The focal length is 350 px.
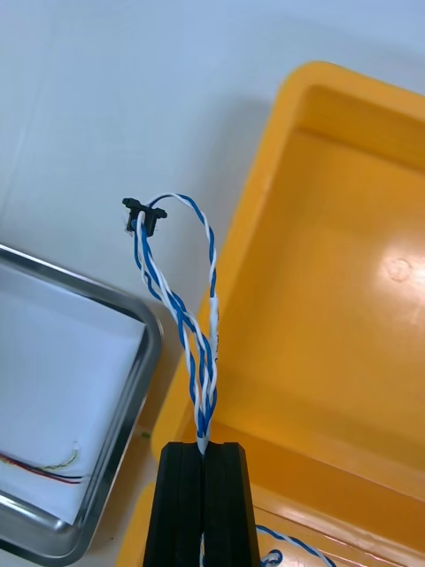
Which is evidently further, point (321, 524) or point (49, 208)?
point (49, 208)

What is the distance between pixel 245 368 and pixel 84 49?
31.5cm

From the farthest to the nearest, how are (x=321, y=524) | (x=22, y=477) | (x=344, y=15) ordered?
(x=22, y=477) > (x=344, y=15) > (x=321, y=524)

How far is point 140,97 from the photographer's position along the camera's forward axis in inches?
11.94

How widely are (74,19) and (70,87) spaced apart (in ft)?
0.190

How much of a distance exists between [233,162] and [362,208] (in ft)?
0.383

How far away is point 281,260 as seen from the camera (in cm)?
30.3

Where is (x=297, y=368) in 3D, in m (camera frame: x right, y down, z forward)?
(0.081, 0.076, 0.309)

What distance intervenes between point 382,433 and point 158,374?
206 millimetres

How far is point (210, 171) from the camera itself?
0.997 feet

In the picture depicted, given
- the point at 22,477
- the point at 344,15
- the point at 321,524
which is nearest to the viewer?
the point at 321,524

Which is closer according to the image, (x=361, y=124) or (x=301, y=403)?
(x=361, y=124)

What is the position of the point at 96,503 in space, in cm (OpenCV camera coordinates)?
(-9.6, 19.4, 30.4)

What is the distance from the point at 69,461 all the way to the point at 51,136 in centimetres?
30.1

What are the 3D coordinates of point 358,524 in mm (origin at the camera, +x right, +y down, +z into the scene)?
(112, 176, 252)

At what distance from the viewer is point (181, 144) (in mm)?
304

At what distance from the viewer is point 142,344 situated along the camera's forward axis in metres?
0.311

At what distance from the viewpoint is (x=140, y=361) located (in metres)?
0.310

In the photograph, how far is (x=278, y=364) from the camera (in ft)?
1.016

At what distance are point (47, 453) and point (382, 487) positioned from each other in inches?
12.23

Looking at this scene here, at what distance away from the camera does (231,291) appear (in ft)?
0.807

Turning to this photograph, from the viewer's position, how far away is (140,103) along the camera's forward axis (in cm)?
30.4
